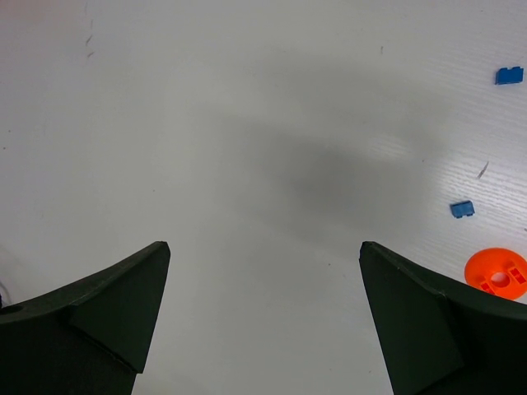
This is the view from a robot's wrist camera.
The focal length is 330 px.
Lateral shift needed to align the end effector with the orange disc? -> My estimate is 192 mm to the right.
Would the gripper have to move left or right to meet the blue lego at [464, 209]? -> The answer is right.
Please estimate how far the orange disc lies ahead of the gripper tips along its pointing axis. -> The orange disc: 48 mm.
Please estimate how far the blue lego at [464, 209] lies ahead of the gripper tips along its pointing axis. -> Around 89 mm to go.
